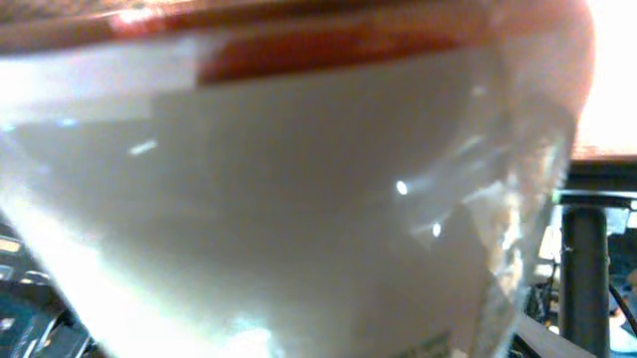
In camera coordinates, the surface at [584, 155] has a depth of 206 millimeters.
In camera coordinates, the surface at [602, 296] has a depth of 224 millimeters.
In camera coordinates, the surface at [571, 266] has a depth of 233 millimeters.
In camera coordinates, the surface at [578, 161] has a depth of 212 millimeters.
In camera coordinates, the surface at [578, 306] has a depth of 225 millimeters.
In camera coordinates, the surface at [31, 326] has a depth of 190 millimeters.
